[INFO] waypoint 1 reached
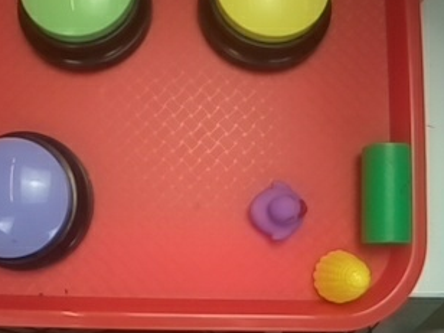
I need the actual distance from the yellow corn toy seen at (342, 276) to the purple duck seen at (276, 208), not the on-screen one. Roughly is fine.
6 cm
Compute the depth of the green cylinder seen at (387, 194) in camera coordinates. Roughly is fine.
29 cm
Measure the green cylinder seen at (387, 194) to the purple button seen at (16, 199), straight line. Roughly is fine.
22 cm
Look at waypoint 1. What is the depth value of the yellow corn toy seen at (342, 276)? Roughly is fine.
29 cm
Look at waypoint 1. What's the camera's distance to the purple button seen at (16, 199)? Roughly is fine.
27 cm
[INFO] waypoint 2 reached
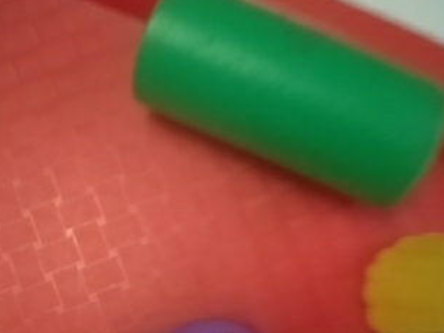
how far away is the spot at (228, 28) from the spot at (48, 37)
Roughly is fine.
5 cm
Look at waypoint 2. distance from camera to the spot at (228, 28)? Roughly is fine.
10 cm
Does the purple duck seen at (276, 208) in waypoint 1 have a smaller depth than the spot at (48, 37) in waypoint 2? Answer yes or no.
no
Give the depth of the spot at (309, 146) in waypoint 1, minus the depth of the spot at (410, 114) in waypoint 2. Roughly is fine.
22 cm
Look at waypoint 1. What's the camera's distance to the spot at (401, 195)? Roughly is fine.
29 cm
